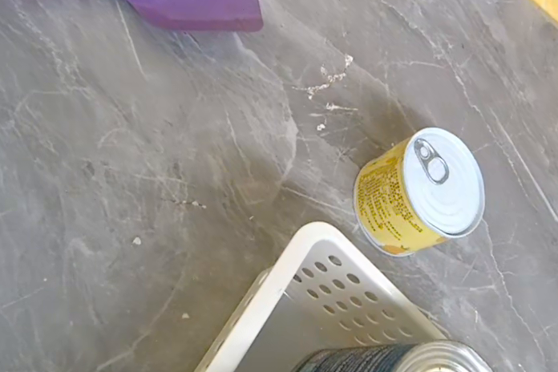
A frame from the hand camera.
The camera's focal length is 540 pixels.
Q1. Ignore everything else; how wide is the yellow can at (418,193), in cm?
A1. My estimate is 9.4 cm.

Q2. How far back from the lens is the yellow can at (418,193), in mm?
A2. About 361 mm.

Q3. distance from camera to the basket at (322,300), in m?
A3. It's roughly 0.337 m from the lens.

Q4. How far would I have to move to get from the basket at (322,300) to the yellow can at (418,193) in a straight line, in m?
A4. Close to 0.092 m.

